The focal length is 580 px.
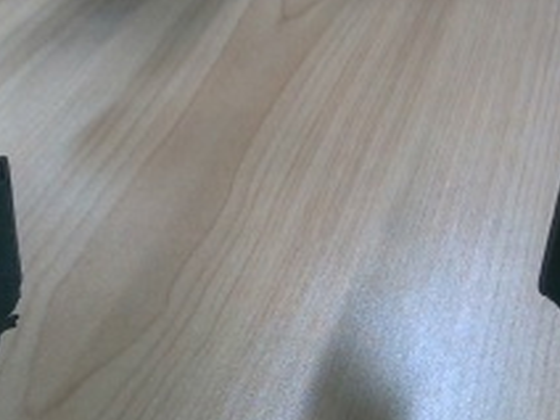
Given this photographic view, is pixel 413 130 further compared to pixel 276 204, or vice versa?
pixel 413 130

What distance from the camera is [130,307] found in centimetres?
12.3

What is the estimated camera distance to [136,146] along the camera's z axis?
14.3 centimetres

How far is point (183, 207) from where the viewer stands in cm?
13.8

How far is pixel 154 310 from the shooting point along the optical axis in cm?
12.4

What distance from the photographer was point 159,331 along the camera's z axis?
12.3 centimetres

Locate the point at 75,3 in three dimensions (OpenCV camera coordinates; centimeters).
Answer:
(-6.1, -6.2, 16.3)

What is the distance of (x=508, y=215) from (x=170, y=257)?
8.9cm

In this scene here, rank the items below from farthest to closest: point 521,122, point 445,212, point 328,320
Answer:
point 521,122 > point 445,212 > point 328,320

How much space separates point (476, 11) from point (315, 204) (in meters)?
0.100

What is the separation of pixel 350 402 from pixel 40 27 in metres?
0.128

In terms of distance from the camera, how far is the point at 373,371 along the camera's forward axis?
12.8 cm

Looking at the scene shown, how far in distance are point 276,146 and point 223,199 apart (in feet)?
0.073

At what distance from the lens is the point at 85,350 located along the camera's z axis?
0.117 m

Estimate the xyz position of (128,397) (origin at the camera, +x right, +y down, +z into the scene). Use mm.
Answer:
(-30, 37, 115)

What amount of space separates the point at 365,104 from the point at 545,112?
5.6cm

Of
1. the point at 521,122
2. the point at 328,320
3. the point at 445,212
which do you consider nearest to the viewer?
the point at 328,320

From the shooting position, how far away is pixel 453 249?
0.483 feet

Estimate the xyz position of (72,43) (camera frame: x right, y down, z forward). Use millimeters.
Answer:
(-59, -47, 155)

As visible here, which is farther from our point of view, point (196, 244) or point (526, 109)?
point (526, 109)

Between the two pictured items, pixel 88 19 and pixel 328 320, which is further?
pixel 88 19

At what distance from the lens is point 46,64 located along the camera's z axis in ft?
0.491

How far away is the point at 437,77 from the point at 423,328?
8.0 centimetres
